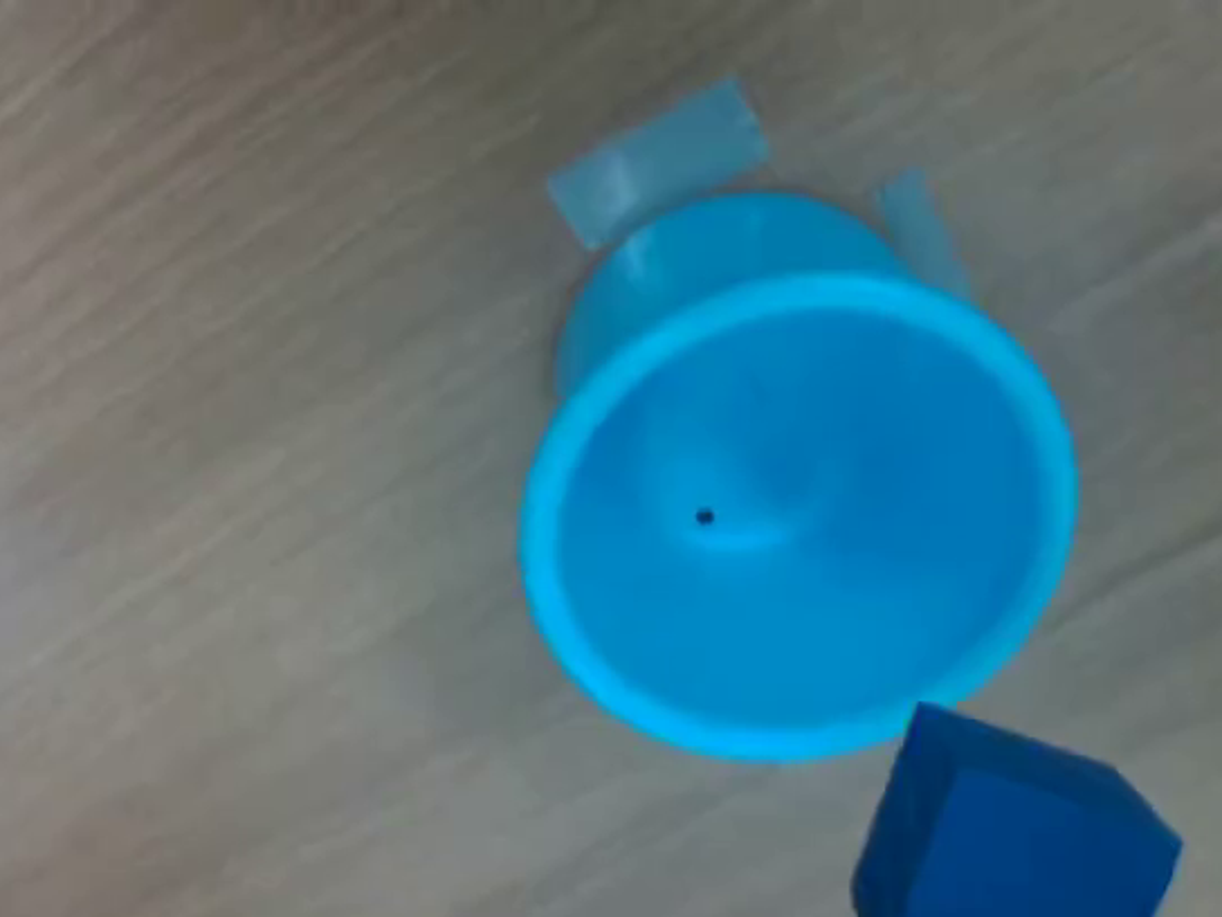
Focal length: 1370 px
- the light blue cup located at [798, 518] - width (cm): 9.5
- the light blue cup located at [798, 518]/the dark blue cube located at [1016, 866] closer to camera: dark blue cube
